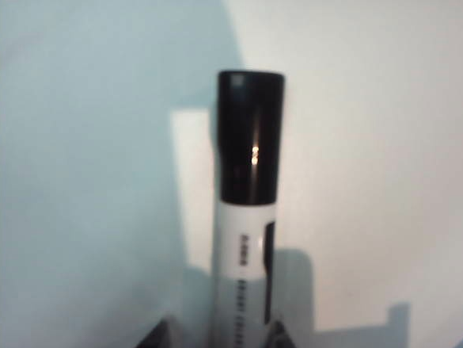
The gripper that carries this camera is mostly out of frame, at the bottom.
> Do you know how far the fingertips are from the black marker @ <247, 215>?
4.0 centimeters
